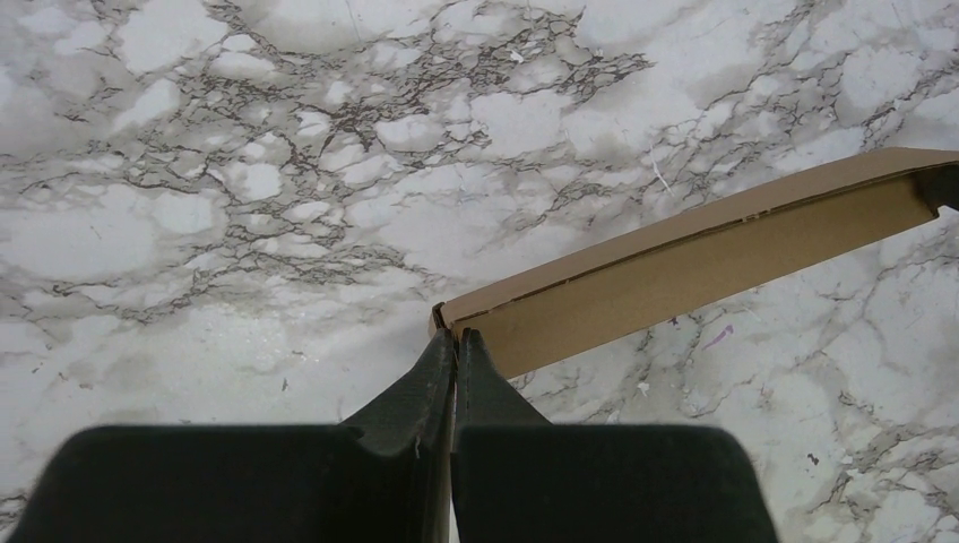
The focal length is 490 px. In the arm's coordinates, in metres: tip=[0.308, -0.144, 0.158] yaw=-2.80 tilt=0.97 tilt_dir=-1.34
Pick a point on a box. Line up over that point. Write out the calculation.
Box: at (637, 279)
Going straight down, the gripper lands at: (430, 330)
Gap right in the image ≈ 0.069 m
Gap up in the image ≈ 0.020 m
Image right, in the arm's axes = (cos(yaw), sin(yaw)) = (cos(-2.80), sin(-2.80)) = (-0.942, -0.335)
Image up, in the arm's axes = (-sin(yaw), cos(yaw)) = (0.335, -0.942)
Move = gap right × image right + gap up × image up = 0.069 × (-0.942, -0.335) + 0.020 × (0.335, -0.942) = (-0.058, -0.042) m
New position = tip + move = (0.308, -0.144) + (-0.058, -0.042) = (0.250, -0.186) m
Length of the move = √((-0.058)² + (-0.042)²) = 0.072 m
Lined up before moving (within 0.02 m)? 0.072 ≥ 0.02, so no
